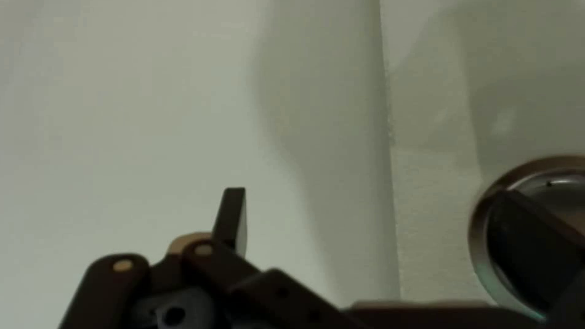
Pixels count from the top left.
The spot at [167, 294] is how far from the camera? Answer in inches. 4.4 in
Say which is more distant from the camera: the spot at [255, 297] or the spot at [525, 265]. The spot at [525, 265]
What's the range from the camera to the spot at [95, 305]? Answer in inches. 3.7 in
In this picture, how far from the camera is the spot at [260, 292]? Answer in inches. 3.6 in
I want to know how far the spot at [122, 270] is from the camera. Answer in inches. 4.2 in
